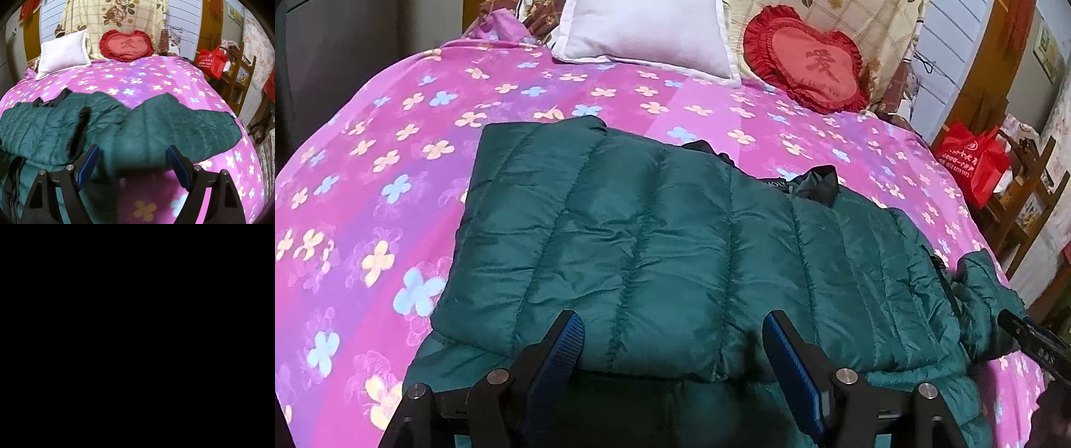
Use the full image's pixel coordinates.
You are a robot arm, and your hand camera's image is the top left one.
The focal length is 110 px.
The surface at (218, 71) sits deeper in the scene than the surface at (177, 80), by 0.194 m.
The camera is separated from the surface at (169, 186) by 0.145 m.
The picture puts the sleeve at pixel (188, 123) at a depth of 0.195 m.
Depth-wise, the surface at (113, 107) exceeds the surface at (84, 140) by 0.070 m.
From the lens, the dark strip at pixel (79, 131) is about 0.169 m away.
